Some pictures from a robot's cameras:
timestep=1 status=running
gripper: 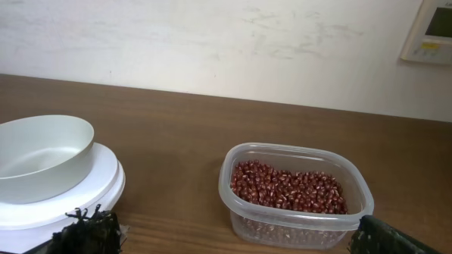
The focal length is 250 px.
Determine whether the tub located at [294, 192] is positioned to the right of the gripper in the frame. yes
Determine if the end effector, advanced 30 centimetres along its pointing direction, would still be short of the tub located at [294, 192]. no
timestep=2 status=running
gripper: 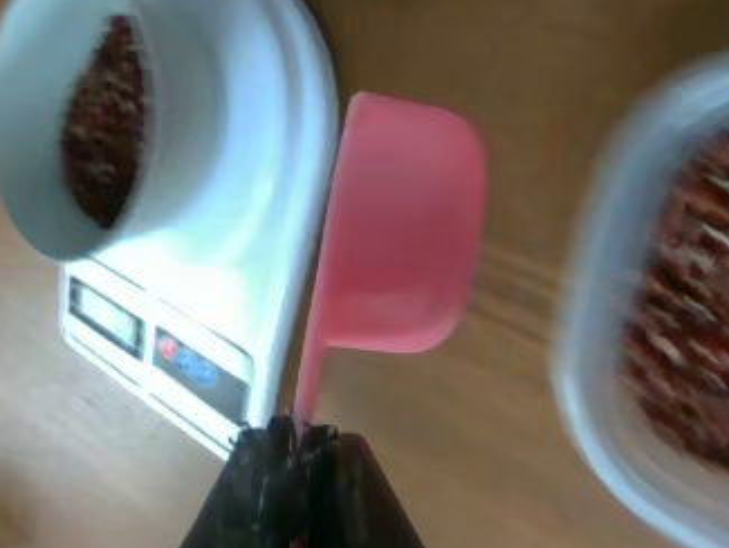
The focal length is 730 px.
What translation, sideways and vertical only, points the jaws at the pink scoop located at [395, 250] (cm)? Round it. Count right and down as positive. [1, -2]
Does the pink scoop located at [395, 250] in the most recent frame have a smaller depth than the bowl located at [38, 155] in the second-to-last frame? yes
